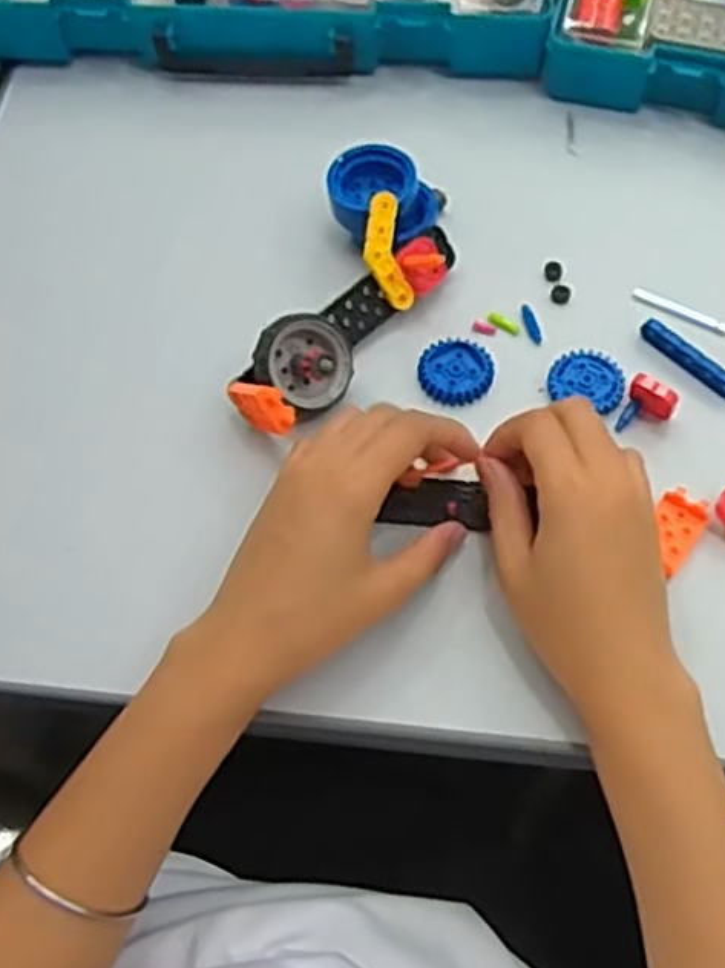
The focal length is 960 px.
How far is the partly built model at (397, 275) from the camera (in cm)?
50.8
